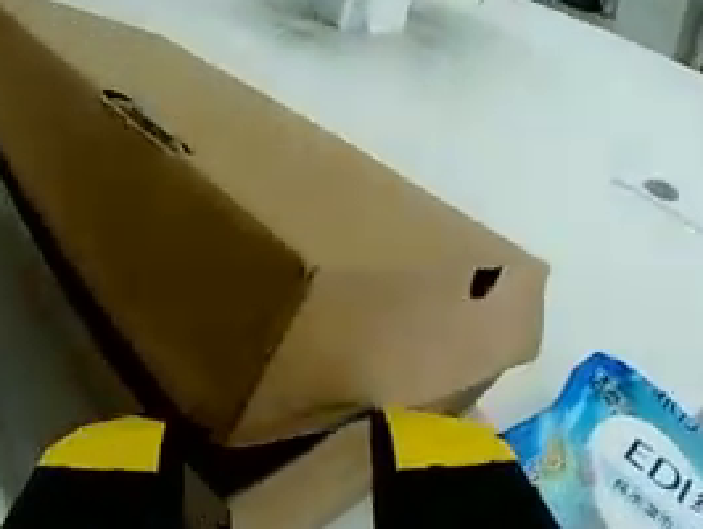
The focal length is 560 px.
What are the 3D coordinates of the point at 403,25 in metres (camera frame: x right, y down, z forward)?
(0.080, -0.334, 0.735)

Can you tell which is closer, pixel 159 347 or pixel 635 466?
pixel 159 347

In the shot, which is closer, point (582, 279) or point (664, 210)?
point (582, 279)

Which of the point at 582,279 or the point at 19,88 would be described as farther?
the point at 582,279

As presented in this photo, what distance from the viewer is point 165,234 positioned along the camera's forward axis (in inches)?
4.02

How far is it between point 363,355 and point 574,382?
168 mm

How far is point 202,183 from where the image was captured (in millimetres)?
99

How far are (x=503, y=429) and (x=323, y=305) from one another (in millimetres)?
202

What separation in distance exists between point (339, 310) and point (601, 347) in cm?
26.7

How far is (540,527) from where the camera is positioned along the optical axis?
74mm

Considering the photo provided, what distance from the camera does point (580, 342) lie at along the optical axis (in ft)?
1.02

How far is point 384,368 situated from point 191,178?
5.4 cm

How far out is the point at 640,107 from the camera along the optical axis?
635 millimetres

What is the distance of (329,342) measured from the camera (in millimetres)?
96

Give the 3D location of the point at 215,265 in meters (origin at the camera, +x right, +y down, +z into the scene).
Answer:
(-0.023, 0.000, 0.095)

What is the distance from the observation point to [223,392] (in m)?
0.09

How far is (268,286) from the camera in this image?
0.290 feet

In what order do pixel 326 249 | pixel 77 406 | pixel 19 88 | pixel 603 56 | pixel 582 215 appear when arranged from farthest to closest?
pixel 603 56 > pixel 582 215 > pixel 77 406 > pixel 19 88 > pixel 326 249

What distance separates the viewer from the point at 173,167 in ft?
0.34

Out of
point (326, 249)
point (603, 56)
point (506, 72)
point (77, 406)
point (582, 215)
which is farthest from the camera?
point (603, 56)

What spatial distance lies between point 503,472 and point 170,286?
69 millimetres

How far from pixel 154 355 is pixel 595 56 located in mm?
864

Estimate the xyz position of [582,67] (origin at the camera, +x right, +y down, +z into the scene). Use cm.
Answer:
(34.5, -26.9, 72.5)
